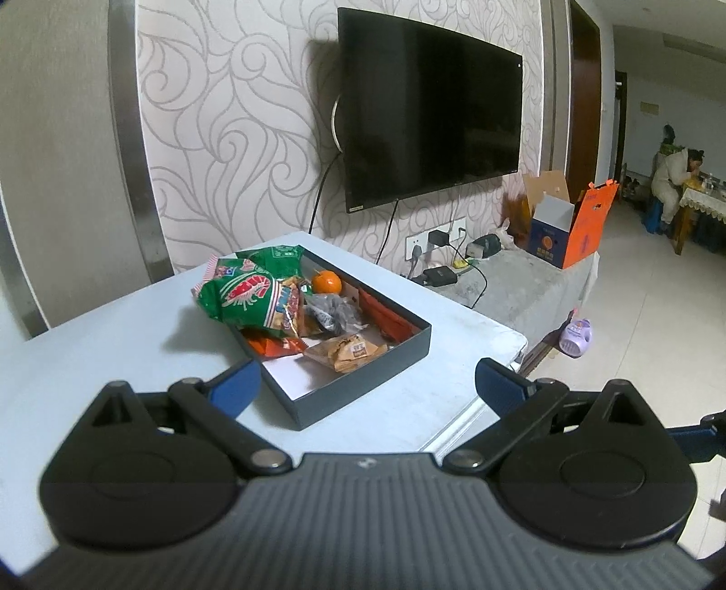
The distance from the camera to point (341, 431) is 29 cm.
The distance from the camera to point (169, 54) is 48 cm.
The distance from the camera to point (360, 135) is 77 cm.
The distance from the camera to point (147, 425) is 6 cm.
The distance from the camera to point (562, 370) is 140 cm.
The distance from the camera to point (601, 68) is 199 cm.
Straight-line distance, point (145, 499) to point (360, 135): 83 cm.
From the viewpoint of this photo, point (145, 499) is 4 cm away.
